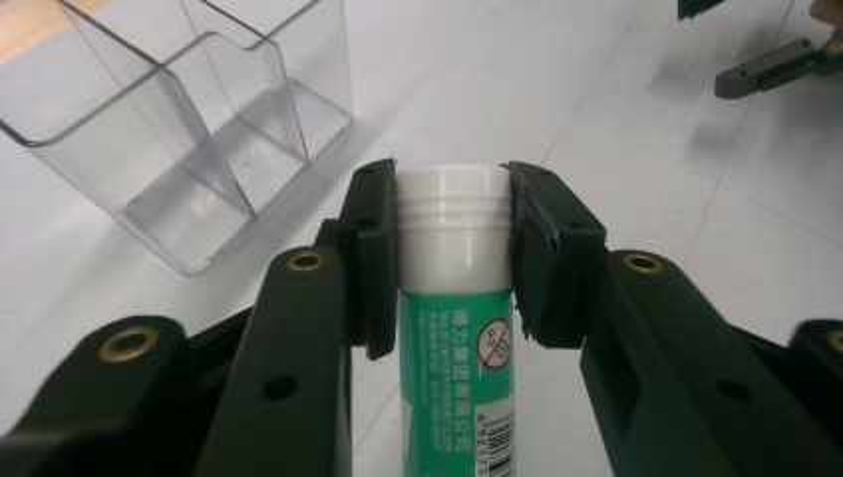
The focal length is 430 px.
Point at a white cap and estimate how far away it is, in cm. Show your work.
Location: (452, 229)
Edge pixels: (453, 165), (453, 293)
Size in the image = 293 - 165 = 128 px
Real size ≈ 2.9 cm
Distance = focal length · real size / size in the image = 430 · 2.9 / 128 = 9.7 cm
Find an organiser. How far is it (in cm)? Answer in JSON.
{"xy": [189, 128], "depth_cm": 15.9}
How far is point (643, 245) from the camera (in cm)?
22.8
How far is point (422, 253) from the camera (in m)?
0.100
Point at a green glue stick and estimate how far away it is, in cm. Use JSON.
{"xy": [456, 358], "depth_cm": 9.8}
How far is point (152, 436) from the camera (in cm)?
5.5
